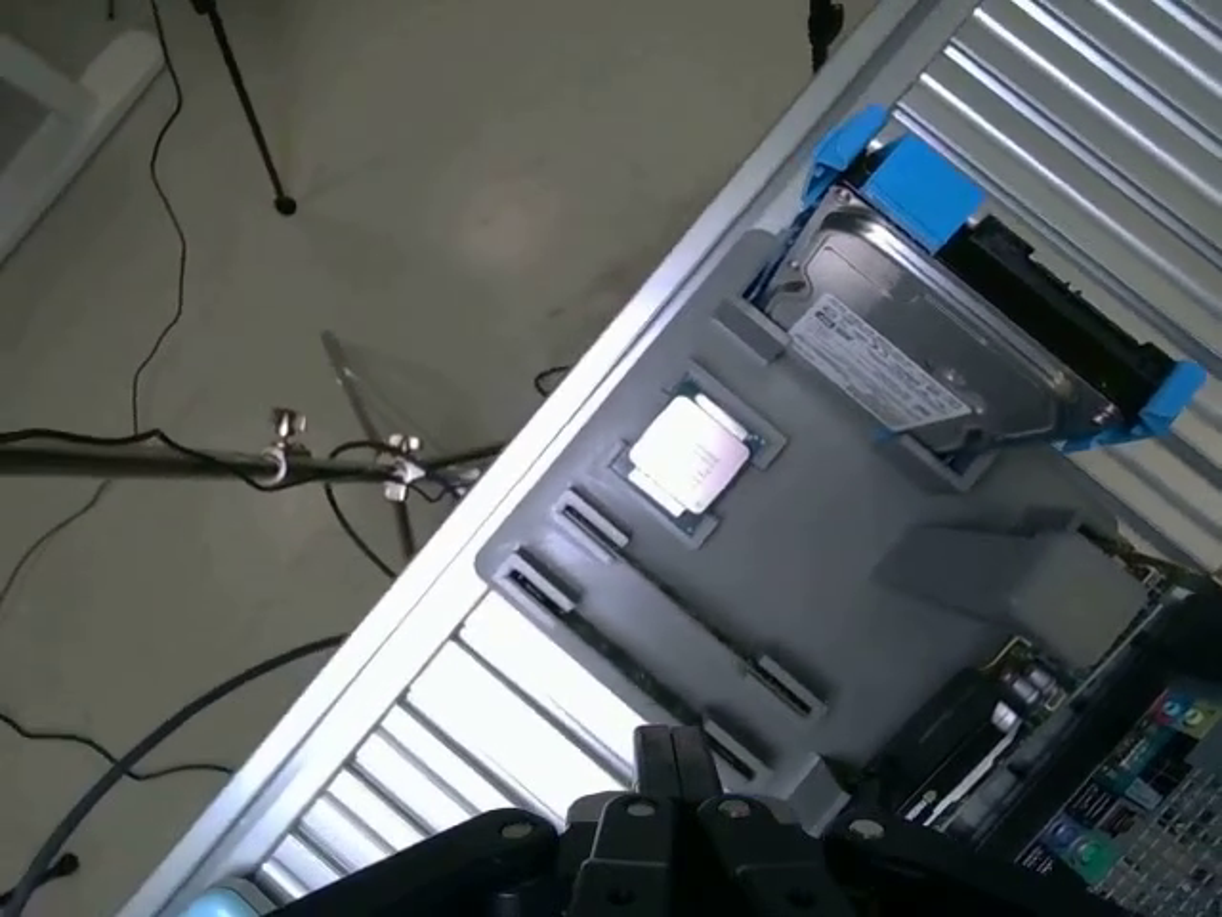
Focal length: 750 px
Input: If a function returns true when its first argument is farther from the camera, does `check(the blue carrier, the silver processor)` return true?
Output: no
Input: To grab the blue carrier, should the gripper move toward the left or right side of the image?
Output: right
Input: For someone being photographed and looking back at this camera, is the grey parts tray at x=898, y=572 on their left or right?
Output: left
Input: If pixel size alone were used to judge real size, would that method overestimate or underestimate the blue carrier relative to the silver processor?
Output: overestimate
Input: If the blue carrier drifted to the right in the image and the silver processor didn't move, would the two get closer horizontally?
Output: no
Input: If the gripper ignored the item closer to the image's bottom edge, which of the silver processor or the blue carrier would it pick?
Output: the blue carrier
